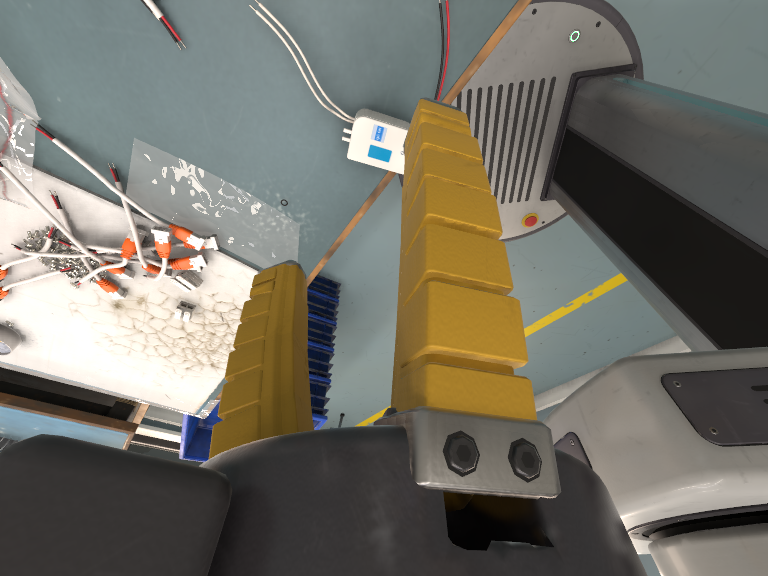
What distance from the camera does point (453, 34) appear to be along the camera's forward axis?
0.629ft

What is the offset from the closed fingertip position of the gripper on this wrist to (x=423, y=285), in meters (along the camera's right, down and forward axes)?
(0.005, 0.016, -0.088)

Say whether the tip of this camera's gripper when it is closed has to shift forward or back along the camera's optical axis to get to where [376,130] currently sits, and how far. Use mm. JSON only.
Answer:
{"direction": "forward", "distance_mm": 68}

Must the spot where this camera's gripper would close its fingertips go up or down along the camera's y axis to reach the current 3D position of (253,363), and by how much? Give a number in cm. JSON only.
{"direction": "down", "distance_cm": 4.2}

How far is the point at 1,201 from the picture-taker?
0.265 m

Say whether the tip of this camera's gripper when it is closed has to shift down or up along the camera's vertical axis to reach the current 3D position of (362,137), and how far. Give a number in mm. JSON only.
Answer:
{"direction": "up", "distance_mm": 92}

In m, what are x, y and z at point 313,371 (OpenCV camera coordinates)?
(-0.240, 0.285, 1.009)

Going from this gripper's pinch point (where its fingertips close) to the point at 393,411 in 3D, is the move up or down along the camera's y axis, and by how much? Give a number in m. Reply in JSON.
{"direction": "down", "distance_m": 0.037}

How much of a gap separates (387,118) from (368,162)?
3.3 cm

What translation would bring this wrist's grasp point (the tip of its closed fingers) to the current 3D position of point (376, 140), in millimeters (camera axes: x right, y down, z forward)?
(-7, -90, 73)

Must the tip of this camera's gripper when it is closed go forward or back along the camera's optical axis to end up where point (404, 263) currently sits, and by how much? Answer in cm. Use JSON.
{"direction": "back", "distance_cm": 7.4}

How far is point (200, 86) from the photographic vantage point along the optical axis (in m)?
0.211

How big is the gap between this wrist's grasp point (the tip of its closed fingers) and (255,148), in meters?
0.175

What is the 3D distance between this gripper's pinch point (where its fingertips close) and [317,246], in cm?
18.2

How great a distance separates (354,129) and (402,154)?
38mm

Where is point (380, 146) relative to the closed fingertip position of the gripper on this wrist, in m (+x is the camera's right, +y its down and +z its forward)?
(-0.004, -0.087, 0.076)

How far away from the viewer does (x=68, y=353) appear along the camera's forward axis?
42.7 centimetres

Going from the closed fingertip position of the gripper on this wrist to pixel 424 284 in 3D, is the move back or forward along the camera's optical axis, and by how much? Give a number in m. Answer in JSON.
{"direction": "back", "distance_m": 0.088}

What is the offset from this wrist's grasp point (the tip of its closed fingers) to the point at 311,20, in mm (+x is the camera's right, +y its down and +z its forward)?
(-48, -153, 47)

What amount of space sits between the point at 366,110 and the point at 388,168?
0.043 metres
